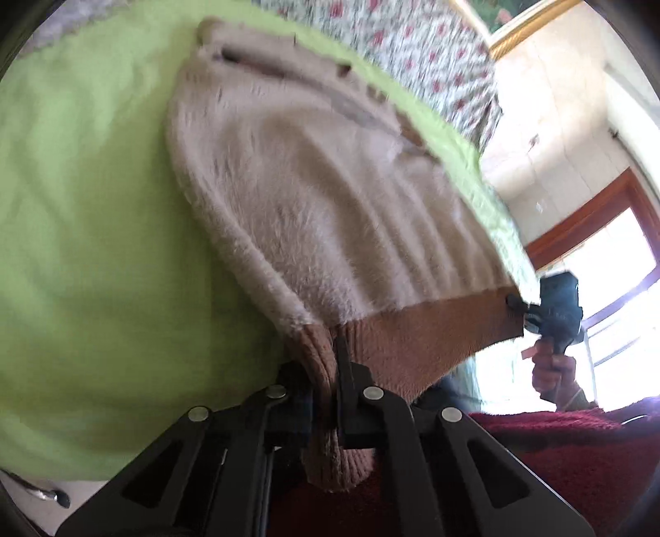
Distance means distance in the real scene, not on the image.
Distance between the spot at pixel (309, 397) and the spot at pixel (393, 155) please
About 13.1 inches
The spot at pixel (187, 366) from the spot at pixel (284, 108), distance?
About 9.3 inches
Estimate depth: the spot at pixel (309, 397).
About 3.2 inches
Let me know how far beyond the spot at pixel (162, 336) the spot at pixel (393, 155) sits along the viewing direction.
About 8.9 inches
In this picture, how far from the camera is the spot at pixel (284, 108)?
About 8.3 inches
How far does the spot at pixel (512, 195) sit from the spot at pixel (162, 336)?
About 94.4 inches
